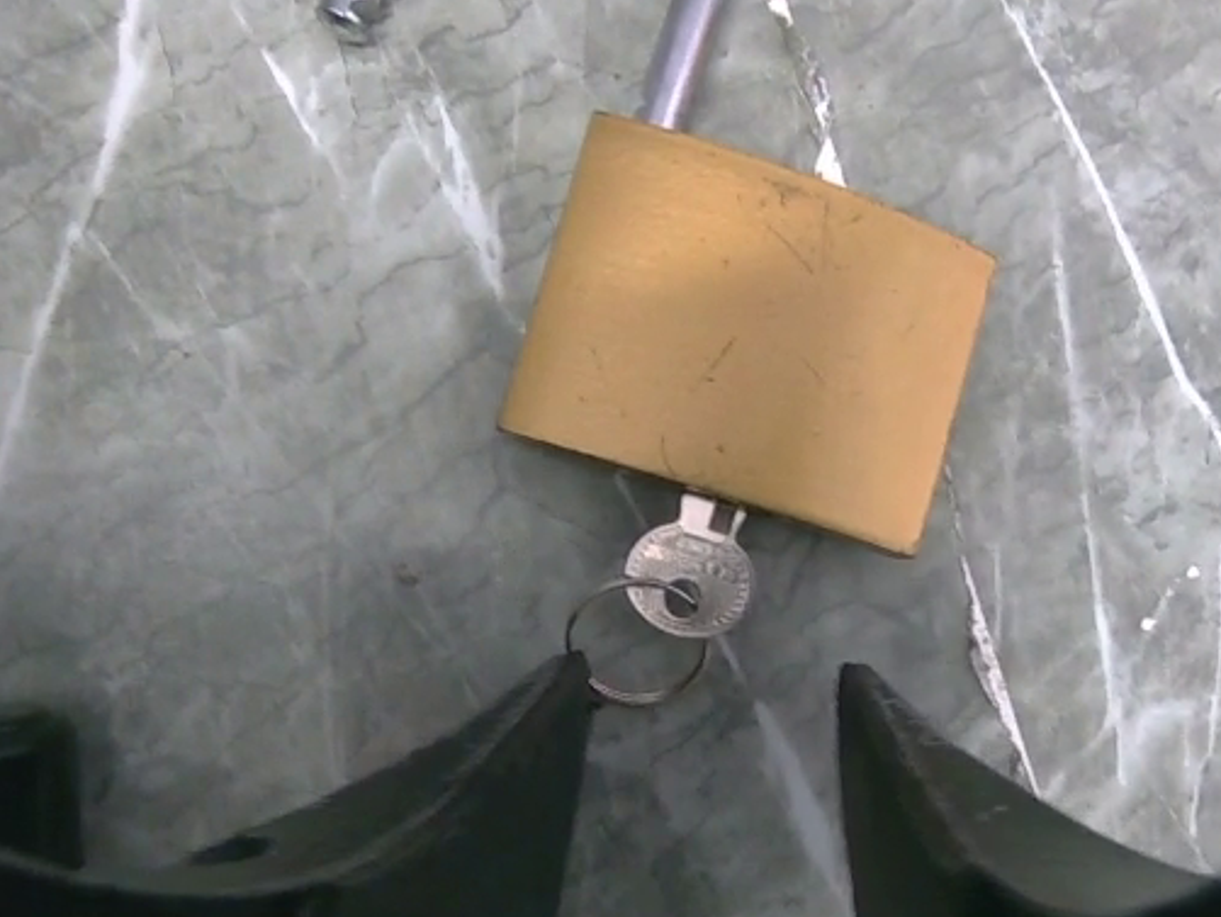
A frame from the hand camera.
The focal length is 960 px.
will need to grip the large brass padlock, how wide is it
about 2.6 inches
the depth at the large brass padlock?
about 5.5 inches
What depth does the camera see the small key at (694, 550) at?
about 6.1 inches
